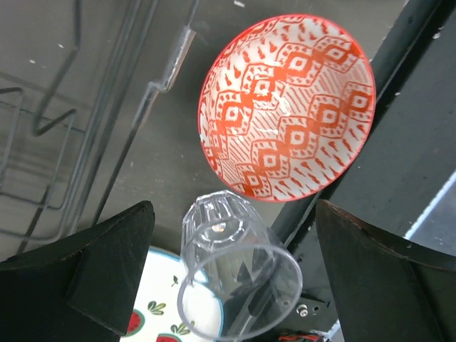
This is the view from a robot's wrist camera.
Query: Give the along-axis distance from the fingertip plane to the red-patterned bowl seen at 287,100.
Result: 10.0 cm
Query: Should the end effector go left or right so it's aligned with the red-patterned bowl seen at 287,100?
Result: right
